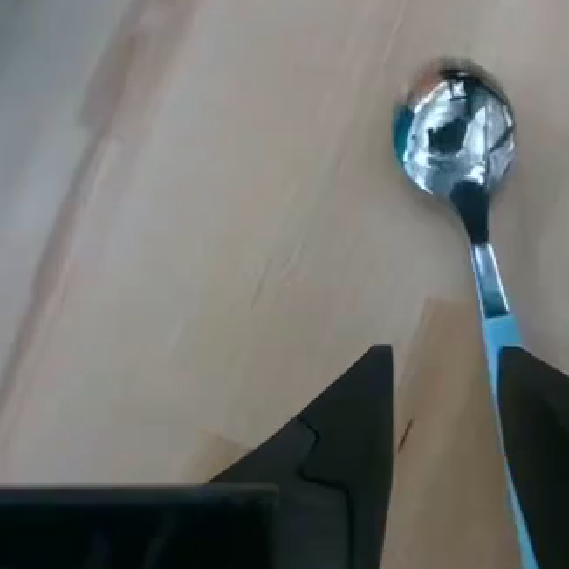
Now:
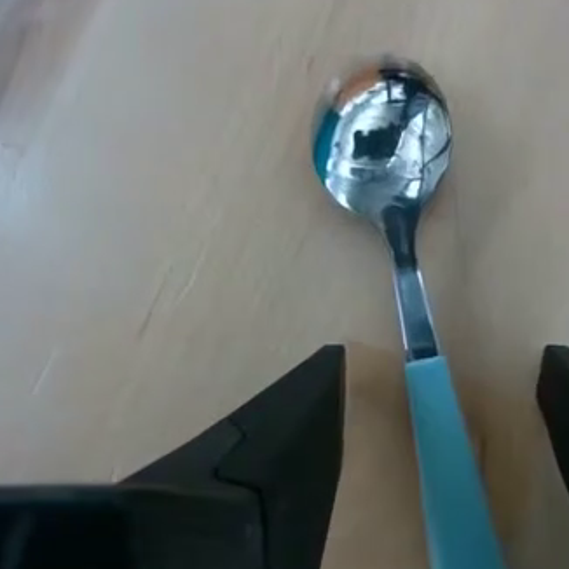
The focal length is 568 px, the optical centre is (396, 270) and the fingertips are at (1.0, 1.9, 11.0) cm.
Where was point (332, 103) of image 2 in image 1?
[406, 102]
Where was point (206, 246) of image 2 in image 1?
[306, 229]
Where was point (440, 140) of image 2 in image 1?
[499, 129]
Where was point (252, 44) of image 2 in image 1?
[334, 50]
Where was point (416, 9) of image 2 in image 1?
[476, 15]
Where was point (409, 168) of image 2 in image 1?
[475, 157]
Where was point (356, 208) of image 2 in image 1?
[435, 193]
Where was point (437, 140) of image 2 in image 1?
[496, 129]
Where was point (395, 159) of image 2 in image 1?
[463, 150]
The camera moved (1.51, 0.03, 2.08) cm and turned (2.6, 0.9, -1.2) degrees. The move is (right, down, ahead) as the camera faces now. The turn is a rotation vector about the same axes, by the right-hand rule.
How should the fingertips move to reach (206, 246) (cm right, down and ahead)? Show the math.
Same point in image 1: (306, 229)
Lens distortion: small
Corrected for the turn = (306, 229) rotated by (-2.6, -0.9, 1.2) degrees = (298, 253)
Disparity in x = 298 - 206 = 92 px
Pixels from centre = 298 - 396 = -98 px
Depth = (focal length * move right - pixels from centre * move ahead) / disparity = (568 * 1.51 - (-98) * 2.08) / 92 = (857.68 - (-203.84)) / 92 = 1061.52 / 92 = 11.5 cm
Right of the camera = (x - centre x) * depth / focal length = (206 - 396) * 11.5 / 568 = -3.8 cm
Down from the camera = (y - centre y) * depth / focal length = (246 - 270) * 11.5 / 568 = -0.5 cm
Offset = (right, down, depth) - fingertips = (-3.8, -0.5, 11.5) - (1.0, 1.9, 11.0) = (-4.8, -2.4, 0.5) cm
Is that point where the fingertips would close? no
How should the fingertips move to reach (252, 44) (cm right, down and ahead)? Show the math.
Same point in image 1: (334, 50)
Lens distortion: small
Corrected for the turn = (334, 50) rotated by (-2.6, -0.9, 1.2) degrees = (330, 77)
Disparity in x = 330 - 252 = 78 px
Pixels from centre = 330 - 396 = -66 px
Depth = (focal length * move right - pixels from centre * move ahead) / disparity = (568 * 1.51 - (-66) * 2.08) / 78 = (857.68 - (-137.28)) / 78 = 994.96 / 78 = 12.8 cm
Right of the camera = (x - centre x) * depth / focal length = (252 - 396) * 12.8 / 568 = -3.2 cm
Down from the camera = (y - centre y) * depth / focal length = (44 - 270) * 12.8 / 568 = -5.1 cm
Offset = (right, down, depth) - fingertips = (-3.2, -5.1, 12.8) - (1.0, 1.9, 11.0) = (-4.2, -7.0, 1.8) cm
Is that point where the fingertips would close? no
